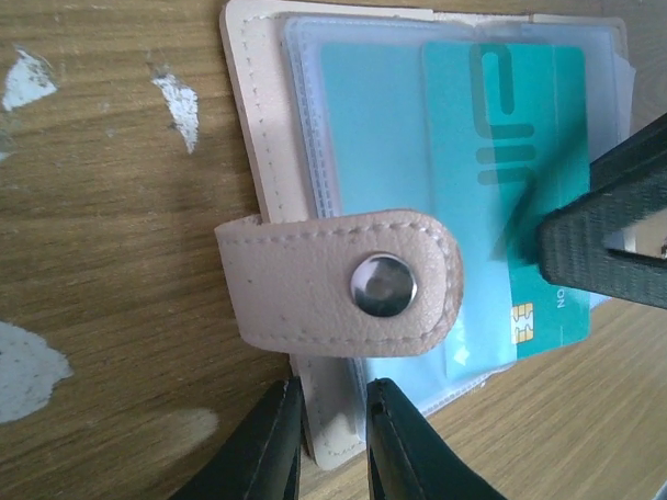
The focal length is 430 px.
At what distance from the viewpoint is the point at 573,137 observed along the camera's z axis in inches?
4.87

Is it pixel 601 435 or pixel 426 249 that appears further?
pixel 601 435

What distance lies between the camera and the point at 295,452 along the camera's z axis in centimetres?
8.9

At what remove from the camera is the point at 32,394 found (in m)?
0.071

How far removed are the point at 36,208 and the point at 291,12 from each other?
2.46 inches

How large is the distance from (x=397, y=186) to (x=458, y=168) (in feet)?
0.063

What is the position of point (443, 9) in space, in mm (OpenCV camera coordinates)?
(30, -66, 118)

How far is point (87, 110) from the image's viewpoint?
73 millimetres

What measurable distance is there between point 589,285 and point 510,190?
0.101 ft

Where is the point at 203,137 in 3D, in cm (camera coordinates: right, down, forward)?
(-2.6, -2.2, 8.4)

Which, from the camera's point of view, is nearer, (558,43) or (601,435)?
(558,43)

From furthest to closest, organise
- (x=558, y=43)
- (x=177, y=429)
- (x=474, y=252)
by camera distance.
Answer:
(x=558, y=43) > (x=474, y=252) > (x=177, y=429)

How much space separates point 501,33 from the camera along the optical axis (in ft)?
0.423

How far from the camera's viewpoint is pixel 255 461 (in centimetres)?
6.1

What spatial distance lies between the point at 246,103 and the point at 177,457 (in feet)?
0.236

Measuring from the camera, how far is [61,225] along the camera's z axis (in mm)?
72

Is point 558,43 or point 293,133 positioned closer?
point 293,133

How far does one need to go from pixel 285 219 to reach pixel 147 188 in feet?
0.089

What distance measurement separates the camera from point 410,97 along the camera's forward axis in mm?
100

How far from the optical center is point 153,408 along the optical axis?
0.082 meters

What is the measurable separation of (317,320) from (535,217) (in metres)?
0.080

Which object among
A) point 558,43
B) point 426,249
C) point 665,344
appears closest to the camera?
point 426,249

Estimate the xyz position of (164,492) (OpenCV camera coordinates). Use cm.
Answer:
(-3.3, 4.8, 8.3)
